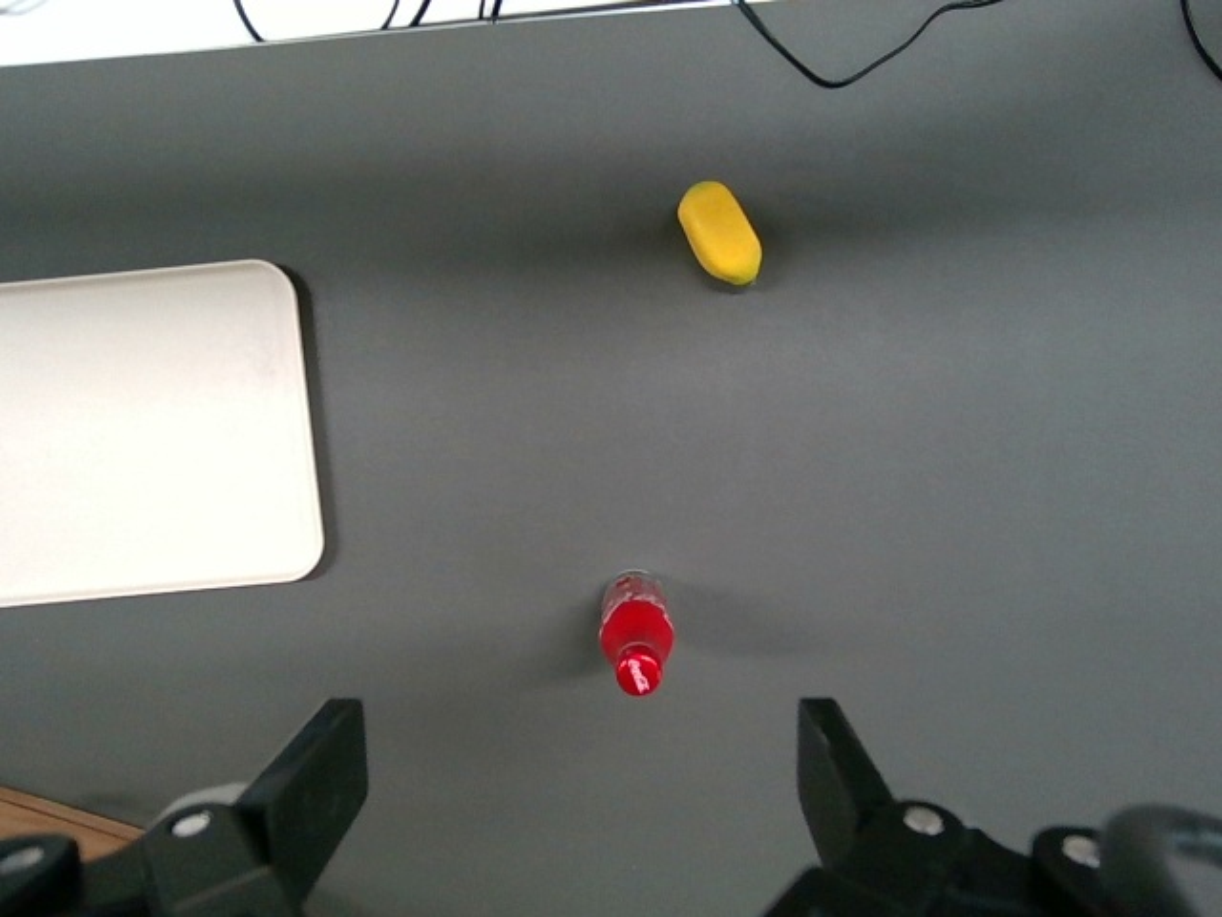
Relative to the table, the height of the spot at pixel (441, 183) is 0 centimetres.
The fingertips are 46 centimetres off the table.
